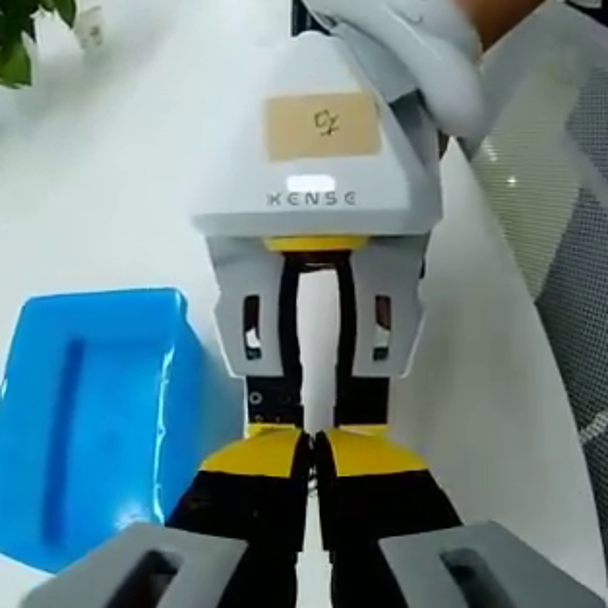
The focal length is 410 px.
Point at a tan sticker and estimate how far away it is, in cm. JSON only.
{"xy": [308, 126], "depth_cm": 8.4}
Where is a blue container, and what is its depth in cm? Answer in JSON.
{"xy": [93, 456], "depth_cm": 20.6}
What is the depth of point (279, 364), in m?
0.158
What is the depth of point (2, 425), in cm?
17.2
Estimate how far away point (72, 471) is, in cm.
19.8
